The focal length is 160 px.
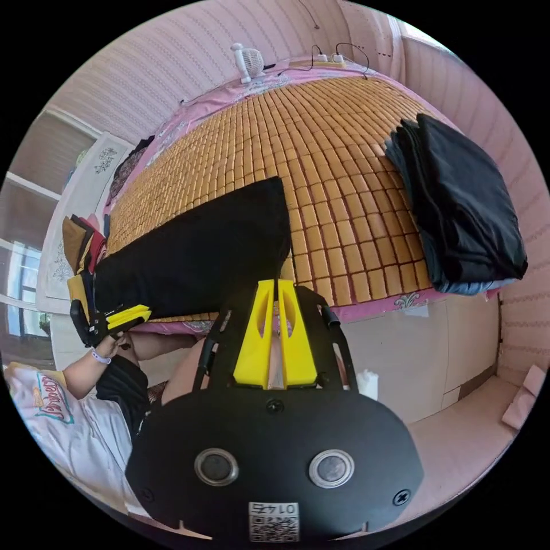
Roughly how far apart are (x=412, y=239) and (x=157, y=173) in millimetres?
908

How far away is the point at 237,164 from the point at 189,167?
0.228 metres

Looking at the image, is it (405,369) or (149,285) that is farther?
(405,369)

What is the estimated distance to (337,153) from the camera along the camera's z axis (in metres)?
0.241

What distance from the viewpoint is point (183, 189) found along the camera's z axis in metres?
0.379

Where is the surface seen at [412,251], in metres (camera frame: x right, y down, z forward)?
(0.195, -0.043, 0.179)

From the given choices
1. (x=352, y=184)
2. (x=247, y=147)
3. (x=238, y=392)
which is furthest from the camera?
(x=247, y=147)

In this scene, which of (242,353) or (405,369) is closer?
(242,353)

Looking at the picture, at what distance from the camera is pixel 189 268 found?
286 mm

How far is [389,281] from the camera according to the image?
188 mm

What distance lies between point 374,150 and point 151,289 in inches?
22.93

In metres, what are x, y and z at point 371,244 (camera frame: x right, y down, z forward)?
(0.136, -0.051, 0.202)

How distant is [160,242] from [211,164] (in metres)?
0.256

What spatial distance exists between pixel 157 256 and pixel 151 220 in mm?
229

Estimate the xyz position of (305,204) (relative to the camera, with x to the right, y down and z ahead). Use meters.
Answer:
(0.048, -0.127, 0.246)

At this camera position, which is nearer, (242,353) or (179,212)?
(242,353)

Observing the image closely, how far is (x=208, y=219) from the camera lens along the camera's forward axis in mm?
288

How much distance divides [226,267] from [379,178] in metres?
0.304

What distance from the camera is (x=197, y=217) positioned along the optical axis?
0.302 m

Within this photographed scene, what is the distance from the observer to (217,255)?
10.54 inches

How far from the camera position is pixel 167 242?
1.052 ft

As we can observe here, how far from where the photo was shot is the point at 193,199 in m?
0.348

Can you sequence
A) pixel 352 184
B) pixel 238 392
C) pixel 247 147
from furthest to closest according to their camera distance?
1. pixel 247 147
2. pixel 352 184
3. pixel 238 392
